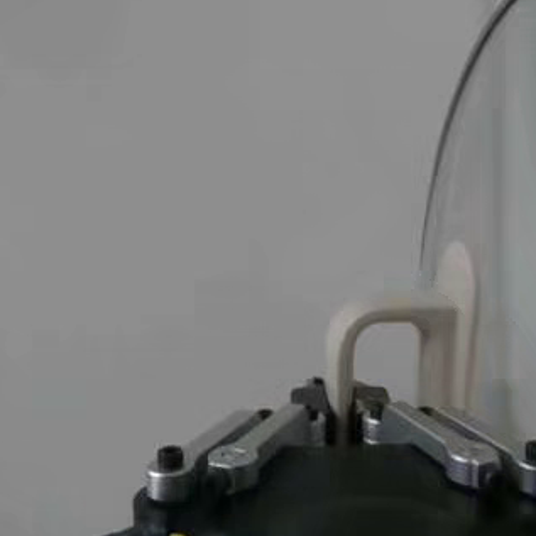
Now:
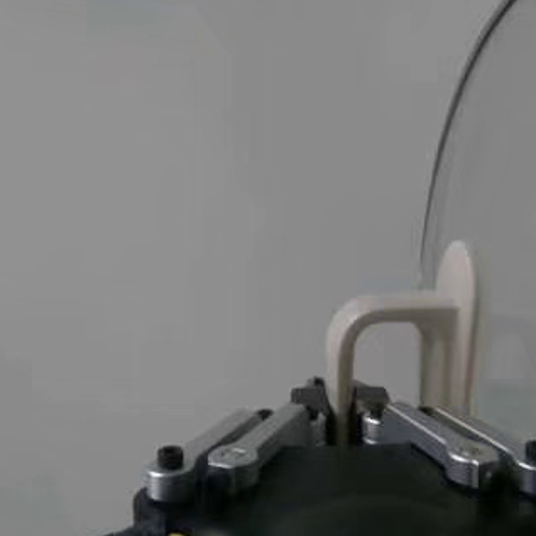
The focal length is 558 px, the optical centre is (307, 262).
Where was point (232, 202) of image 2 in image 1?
out of view
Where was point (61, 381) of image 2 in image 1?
out of view
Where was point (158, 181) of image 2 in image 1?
out of view
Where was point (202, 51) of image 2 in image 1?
out of view
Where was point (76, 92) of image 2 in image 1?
out of view
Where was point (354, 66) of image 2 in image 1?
out of view
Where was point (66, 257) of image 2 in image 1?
out of view
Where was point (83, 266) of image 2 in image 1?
out of view
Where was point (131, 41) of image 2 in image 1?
out of view
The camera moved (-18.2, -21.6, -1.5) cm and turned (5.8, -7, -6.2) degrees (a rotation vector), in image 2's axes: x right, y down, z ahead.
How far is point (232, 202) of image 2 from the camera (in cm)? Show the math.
In image 1: out of view, so can't triangulate
Depth by eye ≈ 52.9 cm
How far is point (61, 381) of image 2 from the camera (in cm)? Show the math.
In image 1: out of view, so can't triangulate
Depth by eye ≈ 57.4 cm
